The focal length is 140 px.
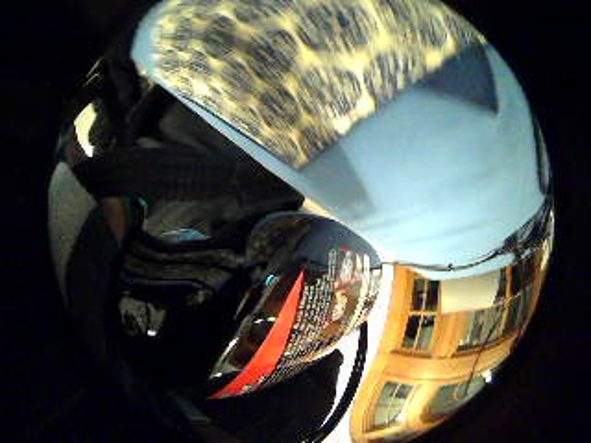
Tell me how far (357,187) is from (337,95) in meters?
0.087

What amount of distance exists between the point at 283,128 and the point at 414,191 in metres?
0.128

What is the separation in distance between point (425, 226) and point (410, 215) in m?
0.035

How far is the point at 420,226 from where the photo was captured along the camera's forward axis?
14.4 centimetres

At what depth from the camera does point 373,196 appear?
13.5cm

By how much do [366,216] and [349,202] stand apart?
33mm

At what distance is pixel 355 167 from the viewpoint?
0.116 meters

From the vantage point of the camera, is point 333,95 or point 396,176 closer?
point 333,95

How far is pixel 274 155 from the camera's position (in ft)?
0.432

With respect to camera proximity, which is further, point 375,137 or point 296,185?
point 296,185

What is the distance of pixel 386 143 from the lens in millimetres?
87

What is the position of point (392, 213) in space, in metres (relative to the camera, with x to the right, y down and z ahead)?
(0.104, 0.001, 0.144)

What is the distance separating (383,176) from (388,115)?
0.054 m

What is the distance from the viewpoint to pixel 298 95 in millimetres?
75

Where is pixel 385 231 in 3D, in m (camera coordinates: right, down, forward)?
(0.118, 0.027, 0.181)

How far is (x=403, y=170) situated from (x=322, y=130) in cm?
7.4

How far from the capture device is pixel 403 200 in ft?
0.405

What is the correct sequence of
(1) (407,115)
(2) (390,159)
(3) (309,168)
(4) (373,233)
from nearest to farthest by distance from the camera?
(1) (407,115), (2) (390,159), (3) (309,168), (4) (373,233)

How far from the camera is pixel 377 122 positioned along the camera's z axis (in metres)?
0.078

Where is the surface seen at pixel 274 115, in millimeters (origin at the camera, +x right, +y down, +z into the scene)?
(-20, -73, 93)

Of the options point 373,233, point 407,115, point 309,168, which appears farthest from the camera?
point 373,233

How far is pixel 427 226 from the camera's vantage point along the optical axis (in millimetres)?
138

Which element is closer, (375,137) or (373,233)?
(375,137)
